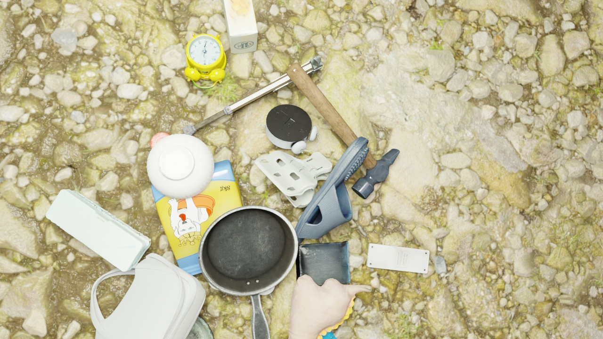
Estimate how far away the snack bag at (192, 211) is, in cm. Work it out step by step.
Edges: (152, 184), (181, 268)
Physical size across the line of sight ≈ 17.5 cm
Size in pixels = √((181 − 152)² + (268 − 184)²) = 89 px
Focal length ≈ 430 px
Depth = focal length × physical size ÷ size in pixels = 430 × 17.5 ÷ 89 = 84.6 cm
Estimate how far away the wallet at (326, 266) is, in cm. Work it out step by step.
Edges: (296, 263), (349, 263)
Physical size across the line of sight ≈ 11.1 cm
Size in pixels = 349 − 296 = 53 px
Depth = focal length × physical size ÷ size in pixels = 430 × 11.1 ÷ 53 = 90.1 cm
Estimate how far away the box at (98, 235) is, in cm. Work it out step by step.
Edges: (53, 201), (140, 259)
Physical size across the line of sight ≈ 20.1 cm
Size in pixels = √((140 − 53)² + (259 − 201)²) = 105 px
Depth = focal length × physical size ÷ size in pixels = 430 × 20.1 ÷ 105 = 82.3 cm
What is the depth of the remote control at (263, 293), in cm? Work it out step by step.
Edges: (210, 287), (273, 291)
Physical size across the line of sight ≈ 13.0 cm
Size in pixels = √((273 − 210)² + (291 − 287)²) = 63 px
Depth = focal length × physical size ÷ size in pixels = 430 × 13.0 ÷ 63 = 88.7 cm
